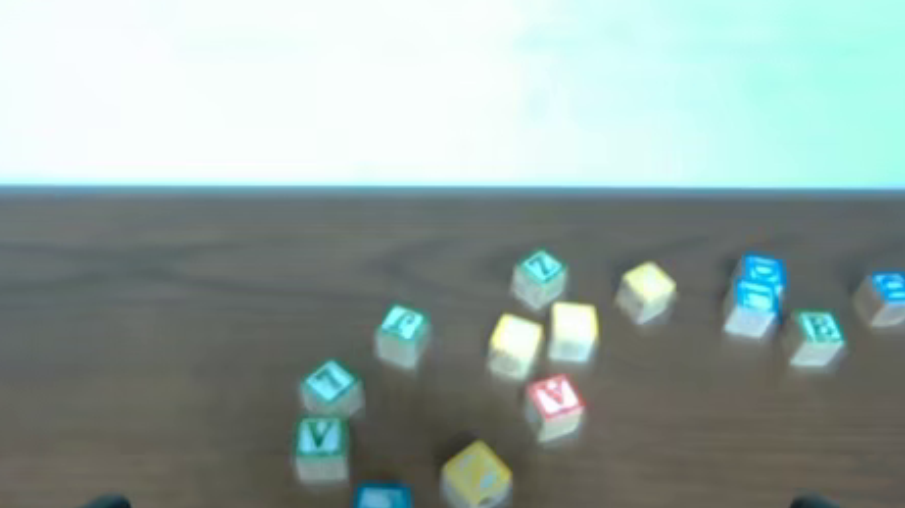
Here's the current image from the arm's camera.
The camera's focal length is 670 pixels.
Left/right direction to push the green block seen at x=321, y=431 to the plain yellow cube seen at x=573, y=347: right.
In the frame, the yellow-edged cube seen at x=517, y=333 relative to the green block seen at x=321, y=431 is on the right.
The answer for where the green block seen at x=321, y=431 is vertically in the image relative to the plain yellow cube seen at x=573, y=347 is down.
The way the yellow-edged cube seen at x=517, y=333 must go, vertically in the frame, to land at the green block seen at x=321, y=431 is down.
